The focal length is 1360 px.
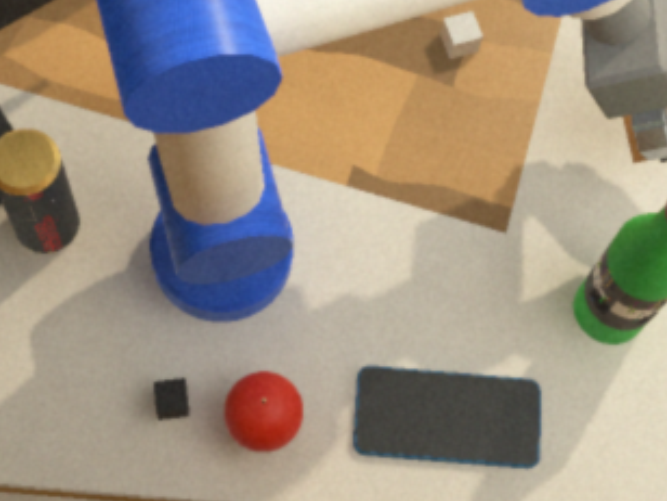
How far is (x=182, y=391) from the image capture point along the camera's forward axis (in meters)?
1.05

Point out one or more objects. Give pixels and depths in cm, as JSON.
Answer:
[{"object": "block", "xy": [172, 400], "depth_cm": 104.5}, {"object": "bottle", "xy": [644, 267], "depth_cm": 96.3}, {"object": "phone", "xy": [447, 417], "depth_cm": 107.0}]

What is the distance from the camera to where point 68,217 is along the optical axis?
106.4 centimetres

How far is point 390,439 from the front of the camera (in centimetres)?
106.2

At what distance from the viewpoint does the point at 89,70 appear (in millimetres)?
1162

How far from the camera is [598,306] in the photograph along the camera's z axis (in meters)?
1.05

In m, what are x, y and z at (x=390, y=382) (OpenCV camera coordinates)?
(0.045, 0.103, 1.077)

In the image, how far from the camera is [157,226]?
1.08 meters

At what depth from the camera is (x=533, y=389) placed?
3.548ft

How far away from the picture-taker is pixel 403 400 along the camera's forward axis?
107.2 centimetres

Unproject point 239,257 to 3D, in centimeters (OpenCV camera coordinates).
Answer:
(-6.8, 0.4, 98.1)
